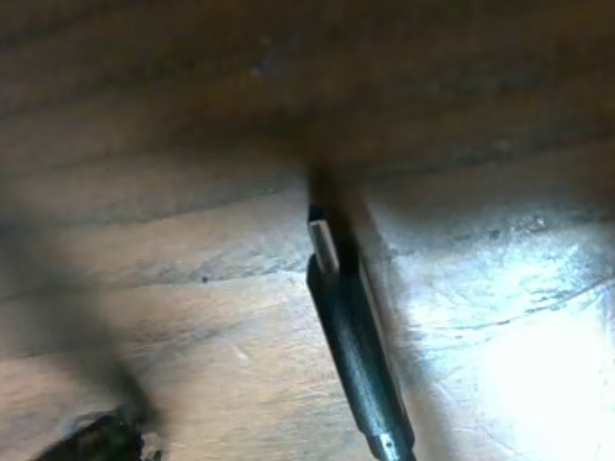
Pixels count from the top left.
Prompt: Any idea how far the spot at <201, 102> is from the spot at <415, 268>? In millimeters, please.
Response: I get 34 mm.

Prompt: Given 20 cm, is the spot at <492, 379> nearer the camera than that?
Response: Yes.

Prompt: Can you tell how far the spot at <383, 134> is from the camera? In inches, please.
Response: Around 2.6 in.

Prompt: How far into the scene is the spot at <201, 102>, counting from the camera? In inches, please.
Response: Its depth is about 2.6 in.

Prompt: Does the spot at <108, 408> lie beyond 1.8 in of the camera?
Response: Yes.

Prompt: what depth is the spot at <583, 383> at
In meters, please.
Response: Depth: 0.085 m.

